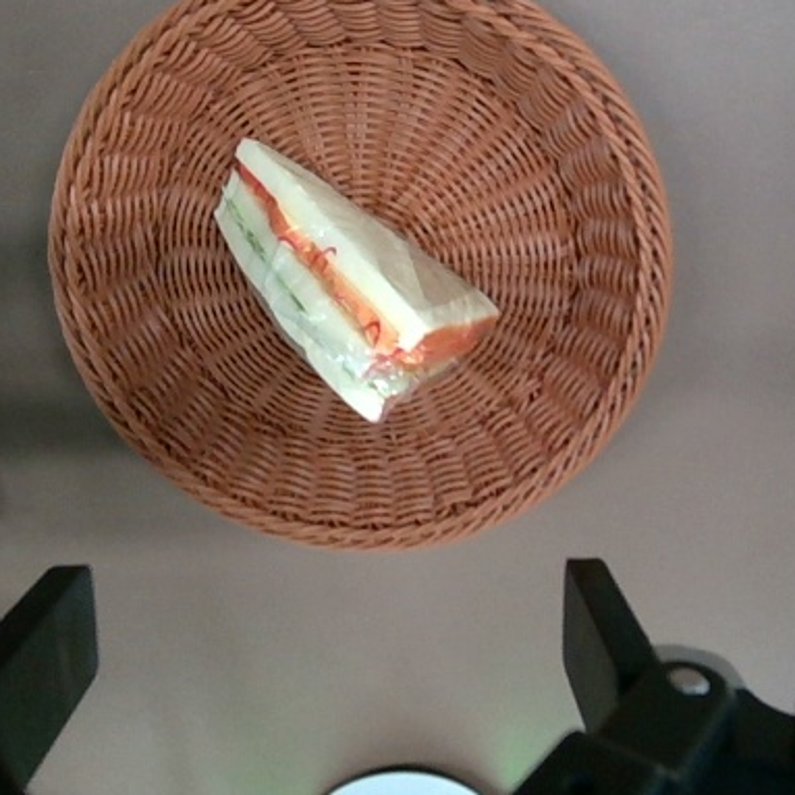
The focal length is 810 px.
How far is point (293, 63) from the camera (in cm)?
39.0
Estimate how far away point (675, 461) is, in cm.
46.9
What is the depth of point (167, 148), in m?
0.40
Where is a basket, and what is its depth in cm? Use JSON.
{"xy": [387, 69], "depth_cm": 38.7}
